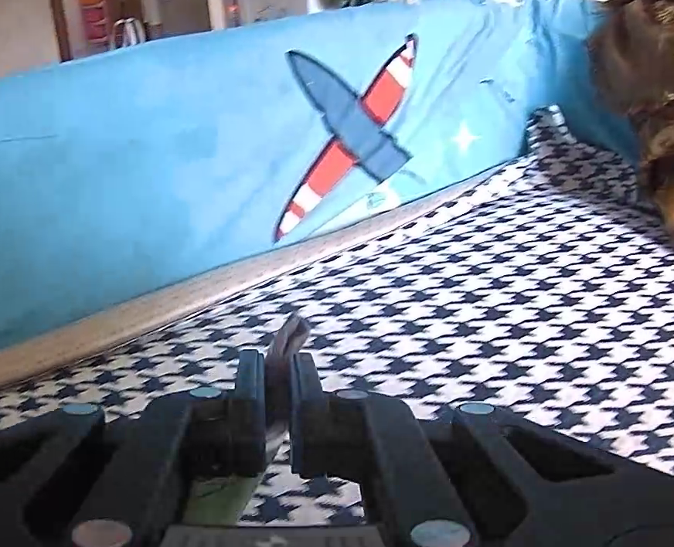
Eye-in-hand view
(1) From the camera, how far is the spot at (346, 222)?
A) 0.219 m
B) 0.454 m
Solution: B
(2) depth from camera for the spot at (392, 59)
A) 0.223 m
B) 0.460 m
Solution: B
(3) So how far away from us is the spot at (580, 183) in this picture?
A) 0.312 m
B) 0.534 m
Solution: B
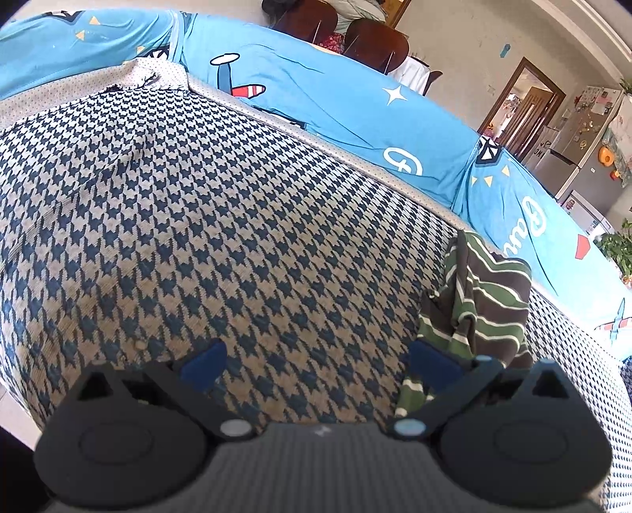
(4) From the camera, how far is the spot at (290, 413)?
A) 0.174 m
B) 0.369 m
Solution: A
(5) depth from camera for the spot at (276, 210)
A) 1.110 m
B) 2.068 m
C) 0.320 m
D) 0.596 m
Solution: C
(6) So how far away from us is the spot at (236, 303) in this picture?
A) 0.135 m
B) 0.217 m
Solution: B
